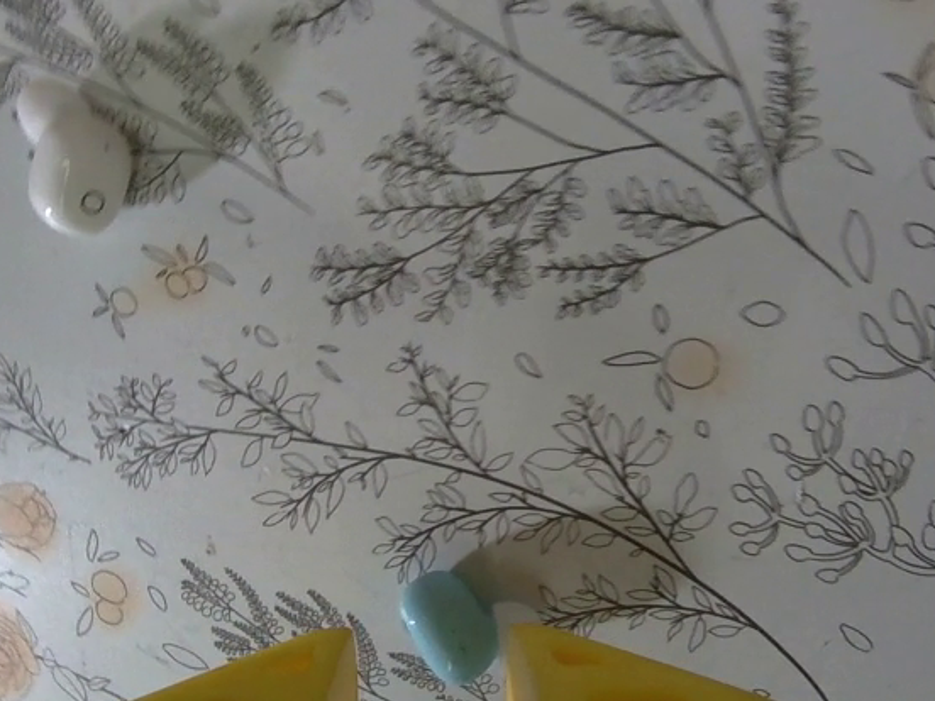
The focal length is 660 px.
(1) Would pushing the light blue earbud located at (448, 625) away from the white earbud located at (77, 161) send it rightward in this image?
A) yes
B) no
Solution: A
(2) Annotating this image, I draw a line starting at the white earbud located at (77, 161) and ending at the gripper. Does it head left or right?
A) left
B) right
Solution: B
